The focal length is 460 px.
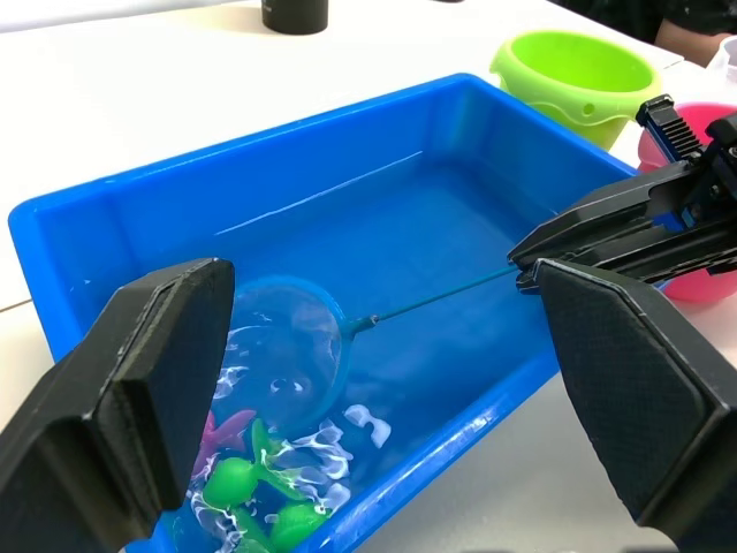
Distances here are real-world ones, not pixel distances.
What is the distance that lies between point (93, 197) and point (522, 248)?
18.8 centimetres

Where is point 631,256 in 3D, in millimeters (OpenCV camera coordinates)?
(90, -5, 154)

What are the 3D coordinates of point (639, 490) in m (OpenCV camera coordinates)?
(0.041, 0.033, 0.067)

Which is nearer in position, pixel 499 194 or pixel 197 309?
pixel 197 309

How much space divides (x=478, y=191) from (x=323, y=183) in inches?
4.75

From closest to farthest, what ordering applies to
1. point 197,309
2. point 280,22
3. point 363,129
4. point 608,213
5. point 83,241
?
1. point 197,309
2. point 608,213
3. point 83,241
4. point 363,129
5. point 280,22

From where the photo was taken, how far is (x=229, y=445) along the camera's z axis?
18.3 cm

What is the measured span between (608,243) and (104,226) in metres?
0.220

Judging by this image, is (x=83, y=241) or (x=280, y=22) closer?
(x=83, y=241)

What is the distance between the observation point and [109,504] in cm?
6.1

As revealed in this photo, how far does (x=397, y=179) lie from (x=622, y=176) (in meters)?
0.143

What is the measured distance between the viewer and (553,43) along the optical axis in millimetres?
387

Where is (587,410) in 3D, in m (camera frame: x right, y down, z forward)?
(0.039, 0.025, 0.081)

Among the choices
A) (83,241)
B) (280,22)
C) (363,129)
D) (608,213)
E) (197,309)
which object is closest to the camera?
(197,309)

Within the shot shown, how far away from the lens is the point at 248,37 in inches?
21.27

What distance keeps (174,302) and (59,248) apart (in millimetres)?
180

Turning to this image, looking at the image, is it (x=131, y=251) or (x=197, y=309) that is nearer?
(x=197, y=309)

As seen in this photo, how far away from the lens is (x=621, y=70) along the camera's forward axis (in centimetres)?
35.5

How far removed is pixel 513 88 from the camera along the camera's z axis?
12.95 inches

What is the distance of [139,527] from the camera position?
0.065 meters

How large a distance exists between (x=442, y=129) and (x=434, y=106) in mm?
22

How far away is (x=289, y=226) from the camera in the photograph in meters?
0.286

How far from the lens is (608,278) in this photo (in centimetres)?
7.9
